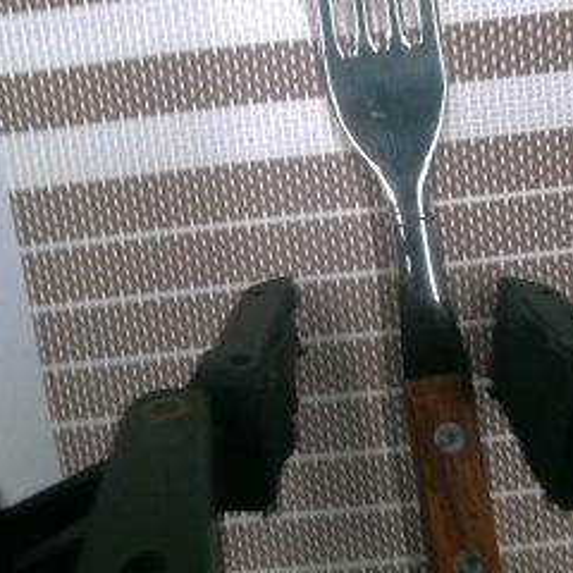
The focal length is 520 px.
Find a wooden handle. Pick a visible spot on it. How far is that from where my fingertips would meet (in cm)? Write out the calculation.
Where the fingertips would meet: at (390, 326), depth ≈ 11.2 cm
Wooden handle: at (457, 516), depth ≈ 10.4 cm
Ahead = object depth - fingertip depth = 10.4 - 11.2 = -0.8 cm
Right of the fingertips ≈ 1.3 cm
Down from the fingertips ≈ 3.8 cm
Distance = √(ahead² + right² + down²) = √((-0.8)² + 1.3² + 3.8²) = 4.1 cm
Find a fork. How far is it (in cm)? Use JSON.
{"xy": [383, 70], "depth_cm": 10.1}
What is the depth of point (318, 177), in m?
0.10
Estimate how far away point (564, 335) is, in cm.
7.5
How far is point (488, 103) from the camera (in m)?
0.10
